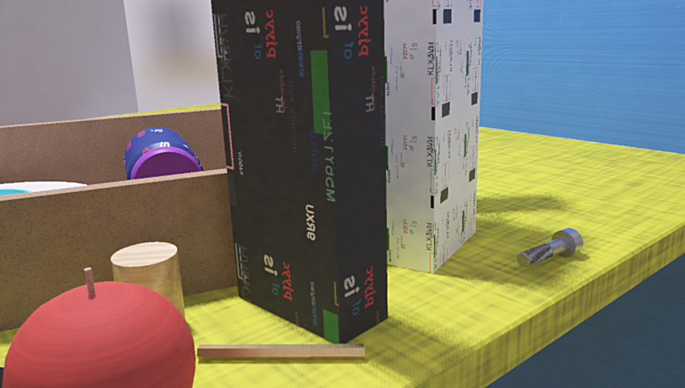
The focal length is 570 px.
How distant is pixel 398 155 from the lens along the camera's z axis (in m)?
0.36

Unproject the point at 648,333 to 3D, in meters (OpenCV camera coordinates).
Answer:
(0.399, 0.182, 0.746)

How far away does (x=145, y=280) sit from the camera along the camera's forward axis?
0.965 feet

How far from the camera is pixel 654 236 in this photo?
425 mm

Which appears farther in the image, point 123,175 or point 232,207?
point 123,175

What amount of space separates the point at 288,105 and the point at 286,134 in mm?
15

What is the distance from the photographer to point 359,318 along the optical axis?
300 millimetres

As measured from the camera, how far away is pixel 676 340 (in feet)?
2.36

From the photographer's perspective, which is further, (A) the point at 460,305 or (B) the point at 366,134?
(A) the point at 460,305

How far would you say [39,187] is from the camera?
538 mm

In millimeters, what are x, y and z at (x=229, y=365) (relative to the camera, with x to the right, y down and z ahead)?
(-56, 84, 281)

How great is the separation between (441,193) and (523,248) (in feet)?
0.29

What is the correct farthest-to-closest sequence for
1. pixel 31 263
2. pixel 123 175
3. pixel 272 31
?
pixel 123 175 > pixel 31 263 > pixel 272 31

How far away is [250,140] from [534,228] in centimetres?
25.3

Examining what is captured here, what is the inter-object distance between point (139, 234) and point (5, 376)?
14.0 centimetres

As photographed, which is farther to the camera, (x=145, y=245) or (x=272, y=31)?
(x=145, y=245)

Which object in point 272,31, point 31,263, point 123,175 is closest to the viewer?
point 272,31

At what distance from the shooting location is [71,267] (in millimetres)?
327

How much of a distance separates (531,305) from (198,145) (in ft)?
1.35

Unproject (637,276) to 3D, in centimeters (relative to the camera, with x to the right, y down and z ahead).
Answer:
(21.2, 5.9, 41.0)

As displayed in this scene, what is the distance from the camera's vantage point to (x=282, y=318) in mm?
324

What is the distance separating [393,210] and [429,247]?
0.03 m

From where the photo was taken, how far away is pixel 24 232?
0.31 metres
